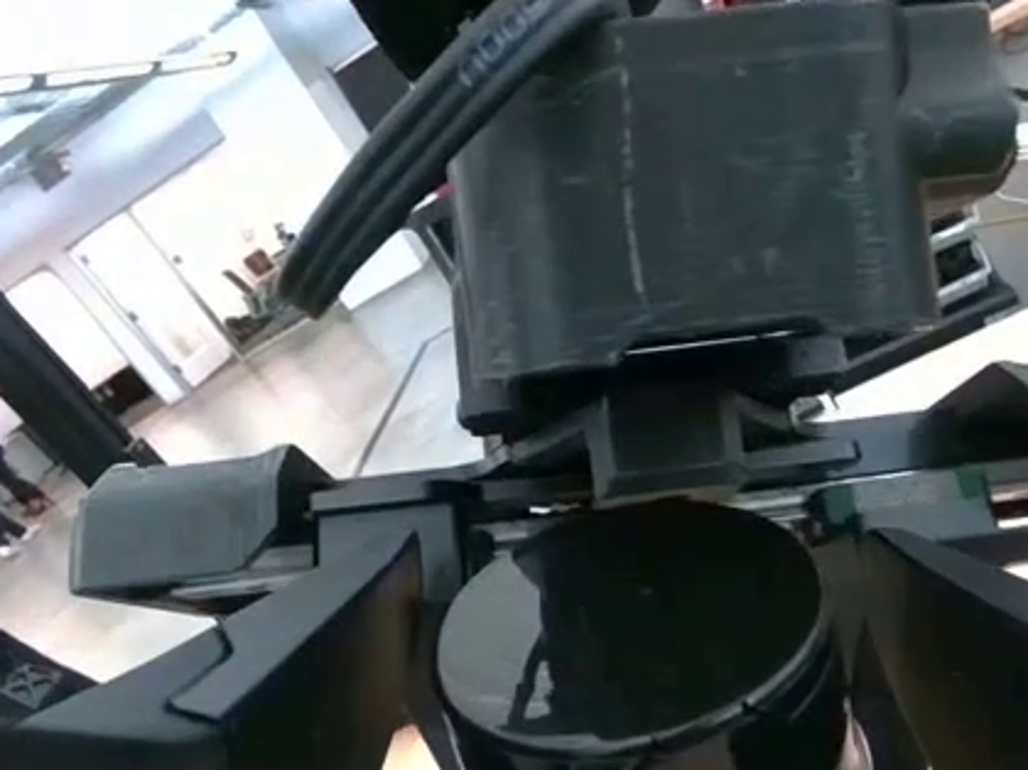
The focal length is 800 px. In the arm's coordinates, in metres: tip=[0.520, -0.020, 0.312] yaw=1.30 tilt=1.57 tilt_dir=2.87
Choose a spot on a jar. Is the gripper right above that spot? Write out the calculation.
Jar: at (634, 653)
Spot straight below the gripper: (641, 560)
Error right in the image ≈ -0.002 m
Error up in the image ≈ -0.023 m
Image right, in the arm's axes = (cos(yaw), sin(yaw)) = (cos(1.30), sin(1.30)) = (0.267, 0.964)
Image up, in the arm's axes = (-sin(yaw), cos(yaw)) = (-0.964, 0.267)
Move = error right × image right + error up × image up = -0.002 × (0.267, 0.964) + (-0.023) × (-0.964, 0.267) = (0.022, -0.008) m
Goal = tip + move = (0.520, -0.020) + (0.022, -0.008) = (0.542, -0.028) m
Distance to move = √(0.022² + (-0.008)²) = 0.023 m
Lined up (within 0.02 m)? 0.023 ≥ 0.02, so no
